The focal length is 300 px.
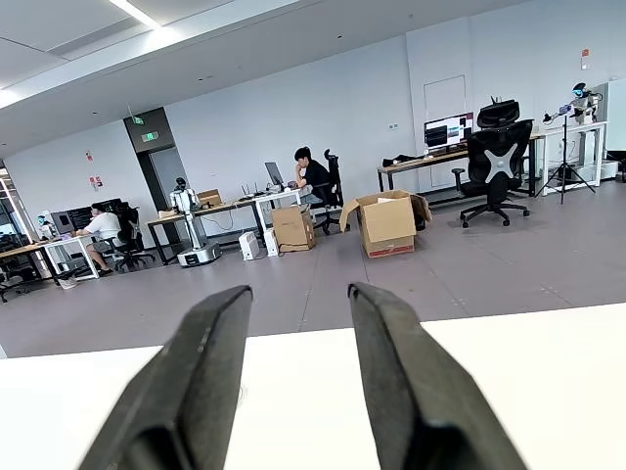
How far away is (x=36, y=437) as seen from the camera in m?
0.370

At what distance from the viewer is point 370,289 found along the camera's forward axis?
0.089 meters

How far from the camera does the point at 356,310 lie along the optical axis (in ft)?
0.304

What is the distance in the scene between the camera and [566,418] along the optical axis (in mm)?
252

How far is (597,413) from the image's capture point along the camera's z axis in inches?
9.78

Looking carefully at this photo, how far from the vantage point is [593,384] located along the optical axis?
0.897 ft

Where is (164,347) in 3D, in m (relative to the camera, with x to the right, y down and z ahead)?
(-0.034, 0.021, 0.069)

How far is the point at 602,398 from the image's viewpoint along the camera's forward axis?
0.259 metres

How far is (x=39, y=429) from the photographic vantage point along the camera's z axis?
1.261 ft

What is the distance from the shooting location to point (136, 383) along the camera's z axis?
6.2 cm

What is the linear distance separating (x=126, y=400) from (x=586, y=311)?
1.586 feet

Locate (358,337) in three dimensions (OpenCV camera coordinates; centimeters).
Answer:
(1.5, 2.4, 9.0)

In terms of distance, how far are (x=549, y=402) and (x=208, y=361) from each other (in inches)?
13.17

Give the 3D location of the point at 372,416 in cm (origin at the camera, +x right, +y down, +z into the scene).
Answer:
(1.6, 4.1, 7.7)

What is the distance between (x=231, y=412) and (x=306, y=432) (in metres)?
0.259
